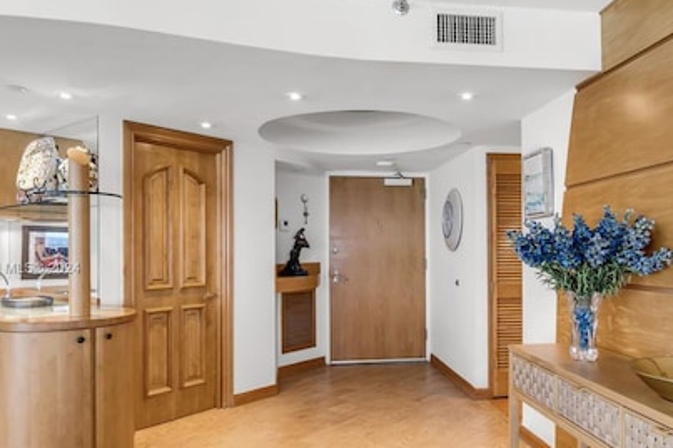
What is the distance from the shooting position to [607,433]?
1.66 m

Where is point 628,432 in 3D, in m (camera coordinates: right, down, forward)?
(0.94, 0.66, 1.54)

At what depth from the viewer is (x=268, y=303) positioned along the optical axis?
4.61m

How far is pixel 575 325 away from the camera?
2.17 metres

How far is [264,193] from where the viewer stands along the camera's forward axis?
4.62 meters

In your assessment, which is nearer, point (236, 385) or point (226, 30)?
point (226, 30)

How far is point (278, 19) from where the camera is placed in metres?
2.50

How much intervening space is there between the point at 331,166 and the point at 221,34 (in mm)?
3183

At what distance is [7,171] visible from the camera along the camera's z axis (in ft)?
13.5

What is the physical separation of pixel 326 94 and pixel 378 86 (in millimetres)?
340

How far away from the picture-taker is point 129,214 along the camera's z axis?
3832 mm

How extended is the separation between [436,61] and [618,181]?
102cm

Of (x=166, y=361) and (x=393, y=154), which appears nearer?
(x=166, y=361)

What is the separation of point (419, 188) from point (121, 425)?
12.7 feet

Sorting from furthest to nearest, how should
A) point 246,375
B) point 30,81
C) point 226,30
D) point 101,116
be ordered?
1. point 246,375
2. point 101,116
3. point 30,81
4. point 226,30

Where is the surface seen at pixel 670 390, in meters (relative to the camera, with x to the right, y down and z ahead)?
(0.99, 0.49, 1.42)

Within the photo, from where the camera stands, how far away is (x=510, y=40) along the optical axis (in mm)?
2559

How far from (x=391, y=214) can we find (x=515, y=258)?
176 cm

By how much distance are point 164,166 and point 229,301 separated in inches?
44.7

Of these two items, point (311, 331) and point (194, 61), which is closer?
point (194, 61)

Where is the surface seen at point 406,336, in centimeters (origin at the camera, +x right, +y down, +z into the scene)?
(79, 126, 574)

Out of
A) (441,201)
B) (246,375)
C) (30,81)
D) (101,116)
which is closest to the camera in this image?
(30,81)

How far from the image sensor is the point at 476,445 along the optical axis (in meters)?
3.21
